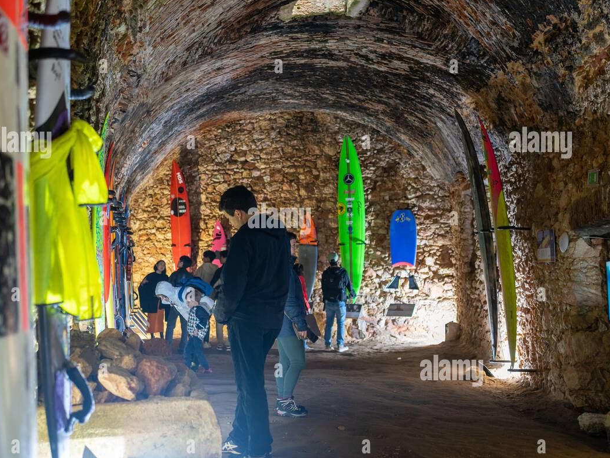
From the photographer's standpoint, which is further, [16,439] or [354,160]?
[354,160]

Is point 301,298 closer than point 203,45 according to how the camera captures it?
Yes

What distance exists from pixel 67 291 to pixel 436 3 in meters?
4.20

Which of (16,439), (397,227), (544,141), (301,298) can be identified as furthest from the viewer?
(397,227)

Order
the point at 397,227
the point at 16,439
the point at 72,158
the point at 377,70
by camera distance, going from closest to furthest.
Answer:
1. the point at 16,439
2. the point at 72,158
3. the point at 377,70
4. the point at 397,227

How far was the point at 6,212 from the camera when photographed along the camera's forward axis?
146 centimetres

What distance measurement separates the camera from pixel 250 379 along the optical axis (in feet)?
9.42

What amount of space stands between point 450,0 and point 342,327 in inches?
180

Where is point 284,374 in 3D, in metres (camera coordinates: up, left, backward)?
(-0.94, 0.14, -3.91)

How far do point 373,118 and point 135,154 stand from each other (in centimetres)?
353

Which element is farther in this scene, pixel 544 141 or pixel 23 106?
pixel 544 141

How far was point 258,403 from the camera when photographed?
2.89 metres

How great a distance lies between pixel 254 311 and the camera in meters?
2.91

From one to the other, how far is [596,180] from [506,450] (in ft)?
6.49

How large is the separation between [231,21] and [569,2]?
8.55ft

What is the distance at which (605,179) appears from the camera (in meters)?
4.21

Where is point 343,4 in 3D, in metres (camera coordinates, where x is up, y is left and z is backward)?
(2.03, -0.34, -5.58)

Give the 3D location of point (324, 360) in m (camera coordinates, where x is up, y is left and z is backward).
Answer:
(-1.54, -0.23, -7.09)

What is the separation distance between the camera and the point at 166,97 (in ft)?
19.8

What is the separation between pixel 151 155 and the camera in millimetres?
8076

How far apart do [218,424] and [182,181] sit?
6.98m

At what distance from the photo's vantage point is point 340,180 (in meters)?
9.28

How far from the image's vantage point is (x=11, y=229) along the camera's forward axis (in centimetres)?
148
